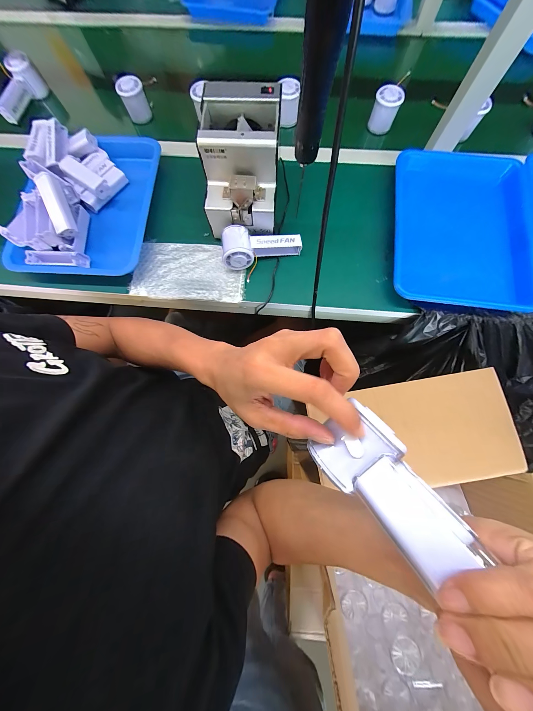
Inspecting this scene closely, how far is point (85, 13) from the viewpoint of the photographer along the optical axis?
2.644 ft

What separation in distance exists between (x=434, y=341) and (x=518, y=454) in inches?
9.09

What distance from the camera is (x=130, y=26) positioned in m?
0.787

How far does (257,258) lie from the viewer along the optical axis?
45.5 centimetres

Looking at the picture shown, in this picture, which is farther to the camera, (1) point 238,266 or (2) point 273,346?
(1) point 238,266

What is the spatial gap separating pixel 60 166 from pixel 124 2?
0.789m

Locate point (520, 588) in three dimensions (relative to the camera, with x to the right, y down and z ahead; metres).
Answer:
(0.111, 0.102, 0.102)

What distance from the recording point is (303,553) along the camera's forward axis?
0.834ft

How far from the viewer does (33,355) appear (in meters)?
0.231

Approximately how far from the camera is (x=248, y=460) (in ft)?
1.393

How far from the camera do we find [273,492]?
306mm

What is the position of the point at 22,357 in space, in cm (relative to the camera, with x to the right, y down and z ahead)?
(-23.3, 0.2, 22.2)

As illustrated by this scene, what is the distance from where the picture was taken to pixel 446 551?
0.134 metres

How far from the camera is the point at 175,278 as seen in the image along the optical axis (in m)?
0.461

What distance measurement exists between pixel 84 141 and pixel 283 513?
2.616 ft

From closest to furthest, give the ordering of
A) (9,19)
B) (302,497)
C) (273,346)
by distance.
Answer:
(273,346) → (302,497) → (9,19)

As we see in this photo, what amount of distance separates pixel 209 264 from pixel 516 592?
1.682 ft

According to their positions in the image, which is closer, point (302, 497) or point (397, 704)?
point (302, 497)

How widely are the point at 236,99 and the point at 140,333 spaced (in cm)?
39.2

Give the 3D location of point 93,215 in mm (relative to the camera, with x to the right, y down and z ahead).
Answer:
(-380, -307, 510)

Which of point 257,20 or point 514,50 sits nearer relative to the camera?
point 514,50

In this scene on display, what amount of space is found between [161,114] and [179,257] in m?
0.506

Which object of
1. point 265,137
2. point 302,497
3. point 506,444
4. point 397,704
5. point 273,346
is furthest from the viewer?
point 397,704
